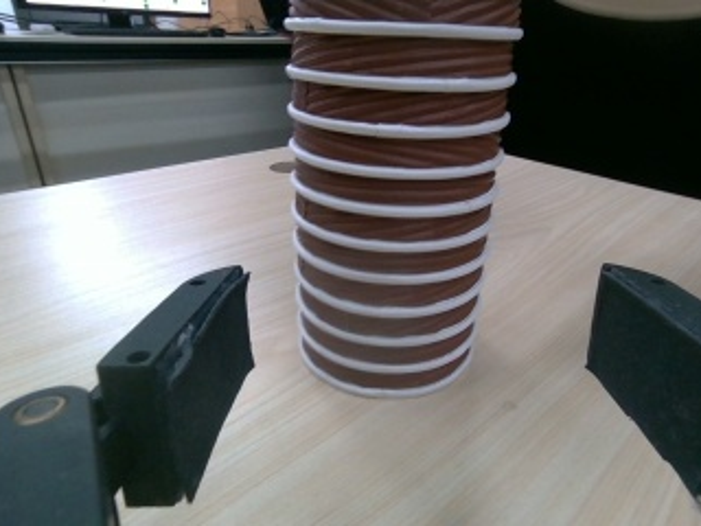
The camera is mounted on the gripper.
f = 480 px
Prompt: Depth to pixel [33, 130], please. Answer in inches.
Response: 53.1 in

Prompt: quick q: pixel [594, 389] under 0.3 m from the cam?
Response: yes

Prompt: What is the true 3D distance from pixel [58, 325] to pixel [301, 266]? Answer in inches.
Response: 5.5 in

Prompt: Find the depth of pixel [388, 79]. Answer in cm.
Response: 14.9 cm

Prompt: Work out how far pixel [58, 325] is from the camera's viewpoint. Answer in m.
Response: 0.252 m

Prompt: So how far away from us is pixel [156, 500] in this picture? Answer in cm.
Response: 7.2 cm

